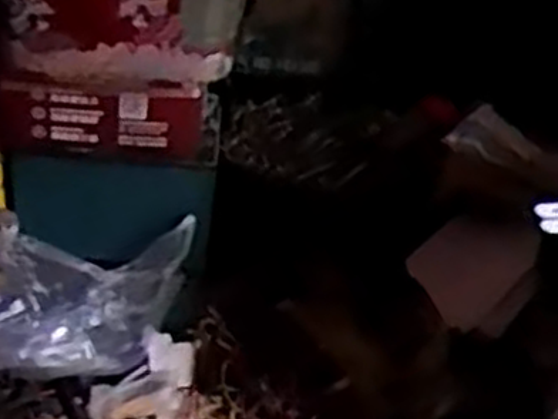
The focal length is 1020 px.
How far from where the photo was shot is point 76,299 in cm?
113.0

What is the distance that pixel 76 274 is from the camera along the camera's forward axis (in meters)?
1.133

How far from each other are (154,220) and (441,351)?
0.353 metres

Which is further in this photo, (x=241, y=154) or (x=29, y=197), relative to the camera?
(x=241, y=154)

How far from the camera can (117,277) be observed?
3.707ft

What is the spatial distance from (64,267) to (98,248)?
44 millimetres

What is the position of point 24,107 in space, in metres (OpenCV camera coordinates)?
(-0.251, -0.101, 0.991)

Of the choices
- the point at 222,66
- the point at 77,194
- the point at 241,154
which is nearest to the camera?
the point at 222,66

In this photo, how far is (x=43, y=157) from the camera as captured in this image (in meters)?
1.048

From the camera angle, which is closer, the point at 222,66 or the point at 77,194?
the point at 222,66

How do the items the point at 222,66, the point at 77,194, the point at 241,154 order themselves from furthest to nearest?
the point at 241,154 → the point at 77,194 → the point at 222,66

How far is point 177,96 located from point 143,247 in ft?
0.667

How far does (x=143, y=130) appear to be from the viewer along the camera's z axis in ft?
3.355

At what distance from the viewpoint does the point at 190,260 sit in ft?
3.742

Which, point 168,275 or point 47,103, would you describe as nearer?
point 47,103

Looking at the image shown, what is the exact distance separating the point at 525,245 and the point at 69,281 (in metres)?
0.507

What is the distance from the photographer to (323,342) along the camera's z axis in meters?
1.195

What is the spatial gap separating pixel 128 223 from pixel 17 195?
0.409 ft

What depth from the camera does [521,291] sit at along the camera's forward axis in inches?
43.67

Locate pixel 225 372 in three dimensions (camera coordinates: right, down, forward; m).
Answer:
(-0.063, 0.192, 1.199)

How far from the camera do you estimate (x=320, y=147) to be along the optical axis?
1284mm

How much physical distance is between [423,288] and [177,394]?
0.311 metres

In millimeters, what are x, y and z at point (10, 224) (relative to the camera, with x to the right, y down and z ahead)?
(-283, 16, 1061)
